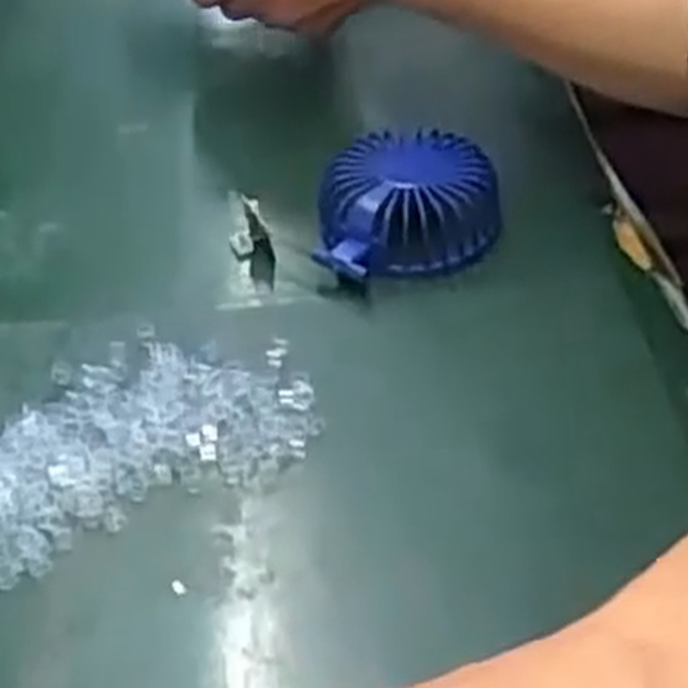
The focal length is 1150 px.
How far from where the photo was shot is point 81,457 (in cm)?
47.0

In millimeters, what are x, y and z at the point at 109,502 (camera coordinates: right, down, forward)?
(-95, 64, 461)

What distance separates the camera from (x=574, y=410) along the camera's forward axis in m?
0.50

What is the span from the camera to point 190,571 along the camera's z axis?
1.451ft

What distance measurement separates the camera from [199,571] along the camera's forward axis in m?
0.44

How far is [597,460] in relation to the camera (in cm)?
48.2

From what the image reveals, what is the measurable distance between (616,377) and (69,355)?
241mm

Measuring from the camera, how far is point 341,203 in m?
0.56

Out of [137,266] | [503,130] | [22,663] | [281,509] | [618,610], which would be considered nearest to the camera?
[618,610]

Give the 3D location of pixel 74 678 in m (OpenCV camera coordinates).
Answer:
(-0.097, 0.120, 0.409)

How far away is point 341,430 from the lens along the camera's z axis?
49.3cm

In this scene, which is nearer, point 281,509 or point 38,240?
point 281,509

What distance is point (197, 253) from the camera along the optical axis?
577 millimetres

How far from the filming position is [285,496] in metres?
0.47

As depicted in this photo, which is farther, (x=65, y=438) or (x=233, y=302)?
(x=233, y=302)

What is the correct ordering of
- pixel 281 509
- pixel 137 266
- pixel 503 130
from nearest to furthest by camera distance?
1. pixel 281 509
2. pixel 137 266
3. pixel 503 130

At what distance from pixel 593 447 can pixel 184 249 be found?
0.22 m

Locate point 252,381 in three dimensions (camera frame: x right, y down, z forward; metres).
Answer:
(-0.040, 0.016, 0.501)

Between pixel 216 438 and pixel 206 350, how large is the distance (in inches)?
2.05

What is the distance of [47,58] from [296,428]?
1.154 ft

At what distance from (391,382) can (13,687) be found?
8.03 inches

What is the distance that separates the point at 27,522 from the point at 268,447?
0.10 meters

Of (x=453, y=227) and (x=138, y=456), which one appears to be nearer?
(x=138, y=456)
